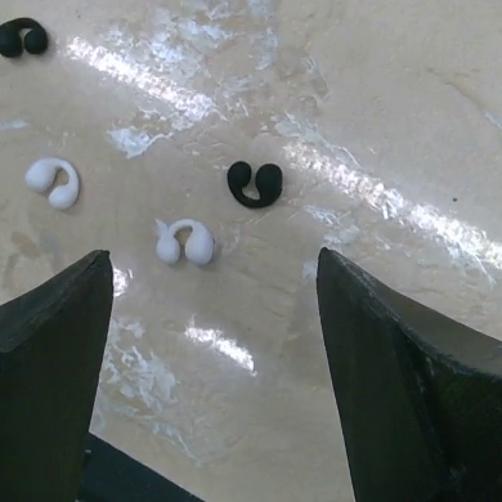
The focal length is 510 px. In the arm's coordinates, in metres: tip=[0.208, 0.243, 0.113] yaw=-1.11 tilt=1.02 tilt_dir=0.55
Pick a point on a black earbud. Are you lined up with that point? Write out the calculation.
Black earbud: at (268, 176)
Spot straight below the gripper: (247, 264)
Gap right in the picture ~ 0.012 m
Gap up in the picture ~ 0.041 m
Picture right, in the arm's axes = (cos(yaw), sin(yaw)) = (cos(-1.11), sin(-1.11)) = (0.445, -0.896)
Picture up, in the arm's axes = (-sin(yaw), cos(yaw)) = (0.896, 0.445)
Move = gap right * picture right + gap up * picture up = 0.012 * (0.445, -0.896) + 0.041 * (0.896, 0.445) = (0.042, 0.007) m
Target = tip + move = (0.208, 0.243) + (0.042, 0.007) = (0.250, 0.250) m
Length of the move = sqrt(0.042**2 + 0.007**2) = 0.043 m
Lined up (within 0.02 m)? 0.043 >= 0.02, so no
